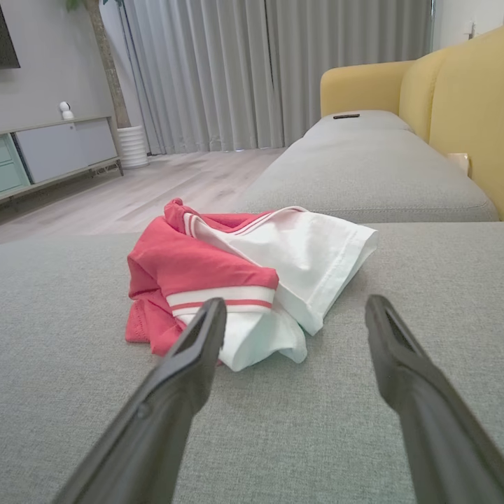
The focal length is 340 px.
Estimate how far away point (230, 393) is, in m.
0.226
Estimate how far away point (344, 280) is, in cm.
28.9
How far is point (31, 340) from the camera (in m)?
0.293
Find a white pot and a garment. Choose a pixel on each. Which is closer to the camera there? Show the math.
White pot: at (133, 141), depth ≈ 326.3 cm
Garment: at (198, 247), depth ≈ 25.1 cm
Depths: 25.1 < 326.3
Answer: garment
